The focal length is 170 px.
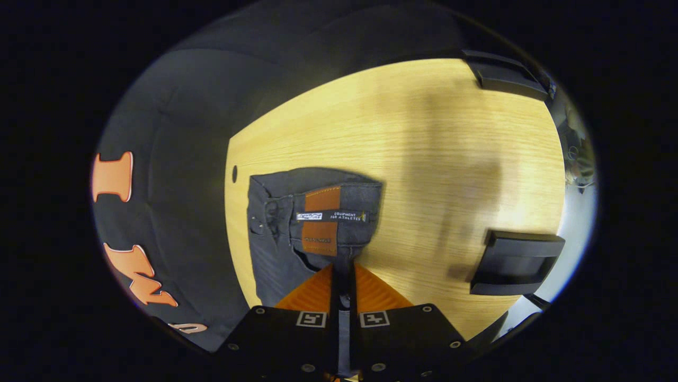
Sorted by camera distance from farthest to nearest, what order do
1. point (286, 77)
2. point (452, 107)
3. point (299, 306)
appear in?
point (286, 77), point (452, 107), point (299, 306)

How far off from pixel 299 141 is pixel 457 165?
0.193 metres

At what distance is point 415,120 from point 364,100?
62 mm

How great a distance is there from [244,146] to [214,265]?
50.4 centimetres

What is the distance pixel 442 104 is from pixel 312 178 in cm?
15.5

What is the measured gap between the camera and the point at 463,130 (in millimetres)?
94

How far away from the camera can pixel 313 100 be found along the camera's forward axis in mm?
202

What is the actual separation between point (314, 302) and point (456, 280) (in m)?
0.110

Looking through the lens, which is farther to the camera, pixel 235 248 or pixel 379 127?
pixel 235 248

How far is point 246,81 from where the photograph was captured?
0.405 metres

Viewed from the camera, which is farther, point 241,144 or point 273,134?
point 241,144

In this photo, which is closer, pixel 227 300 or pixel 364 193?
pixel 364 193

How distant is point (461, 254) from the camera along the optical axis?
0.098 metres

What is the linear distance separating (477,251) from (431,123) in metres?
0.118

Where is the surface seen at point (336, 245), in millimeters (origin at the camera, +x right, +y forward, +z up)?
(-3, 124, -43)

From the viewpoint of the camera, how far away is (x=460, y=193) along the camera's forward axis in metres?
0.101

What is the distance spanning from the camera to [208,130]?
0.404 metres

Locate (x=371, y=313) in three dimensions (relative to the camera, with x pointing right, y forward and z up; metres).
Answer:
(0.015, 0.062, -0.064)

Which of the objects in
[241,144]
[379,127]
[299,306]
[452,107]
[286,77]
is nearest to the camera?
[299,306]

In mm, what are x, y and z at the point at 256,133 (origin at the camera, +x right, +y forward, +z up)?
(-192, 332, 159)

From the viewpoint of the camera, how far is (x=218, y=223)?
48.3 cm

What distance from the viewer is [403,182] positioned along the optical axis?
5.06 inches

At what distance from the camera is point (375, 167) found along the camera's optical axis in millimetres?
146
